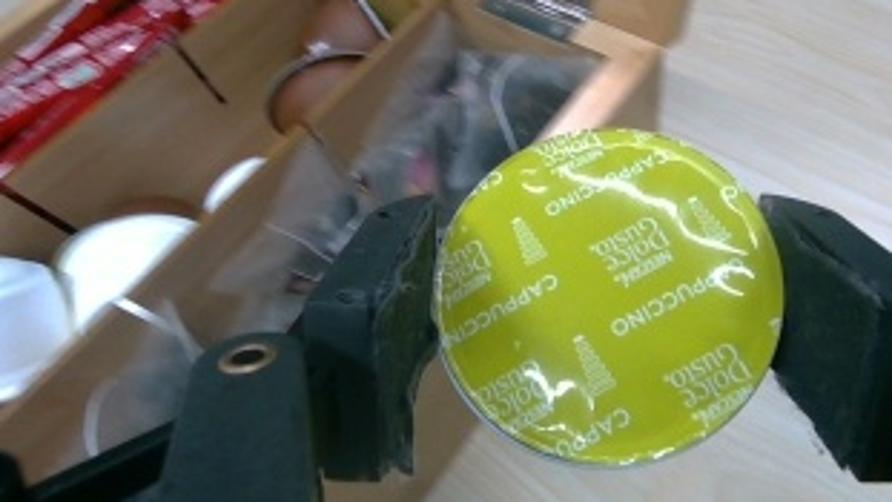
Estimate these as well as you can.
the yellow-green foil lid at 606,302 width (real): 4.9cm
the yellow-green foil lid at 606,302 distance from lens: 8.8cm
